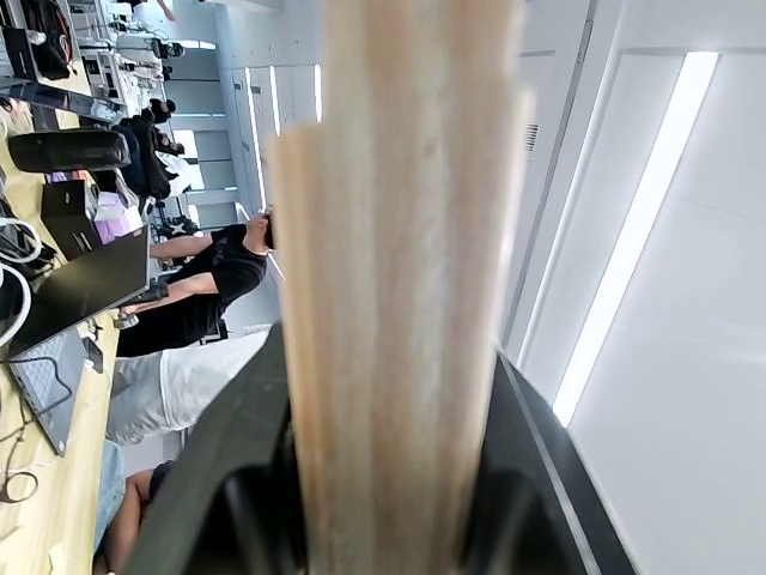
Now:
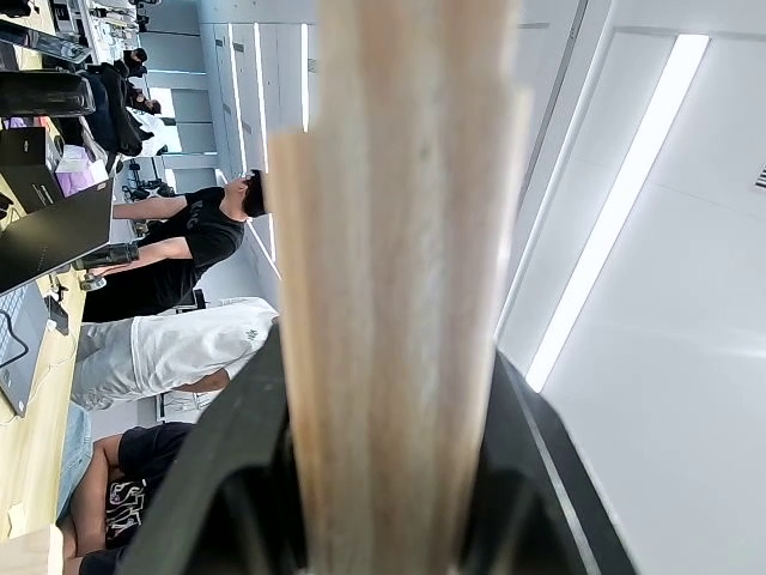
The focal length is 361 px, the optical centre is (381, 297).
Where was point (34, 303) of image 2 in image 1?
[73, 345]
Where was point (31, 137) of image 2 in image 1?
[72, 189]
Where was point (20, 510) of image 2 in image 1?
[60, 550]
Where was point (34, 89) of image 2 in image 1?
[73, 146]
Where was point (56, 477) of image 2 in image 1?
[93, 516]
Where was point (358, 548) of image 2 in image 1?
moved
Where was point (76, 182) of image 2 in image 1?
[113, 229]
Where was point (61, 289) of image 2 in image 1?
[97, 329]
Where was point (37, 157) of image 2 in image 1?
[77, 208]
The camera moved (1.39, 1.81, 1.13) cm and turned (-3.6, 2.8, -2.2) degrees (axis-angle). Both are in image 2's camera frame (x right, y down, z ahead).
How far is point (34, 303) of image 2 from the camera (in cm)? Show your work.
Match in image 1: (73, 345)
Lens distortion: small
Without the rotation = (73, 345) rotated by (3.6, -2.8, 2.2) degrees = (42, 311)
Shift in x = 42 - 34 = 8 px, too small to triangulate
Estimated depth ≈ 83.7 cm
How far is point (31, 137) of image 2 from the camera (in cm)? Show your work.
Match in image 1: (72, 189)
Lens distortion: small
Without the rotation = (72, 189) rotated by (3.6, -2.8, 2.2) degrees = (38, 145)
Shift in y = 145 - 137 = 8 px, too small to triangulate
Estimated depth ≈ 84.9 cm
